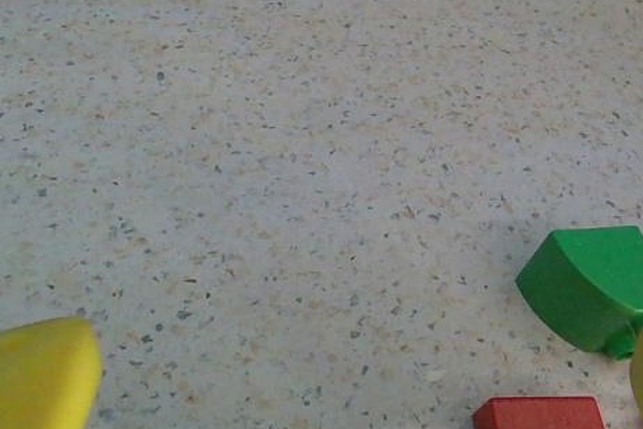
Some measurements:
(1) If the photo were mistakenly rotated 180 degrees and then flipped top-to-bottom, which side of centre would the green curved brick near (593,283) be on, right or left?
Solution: left
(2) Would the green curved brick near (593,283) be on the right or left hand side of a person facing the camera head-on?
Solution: left
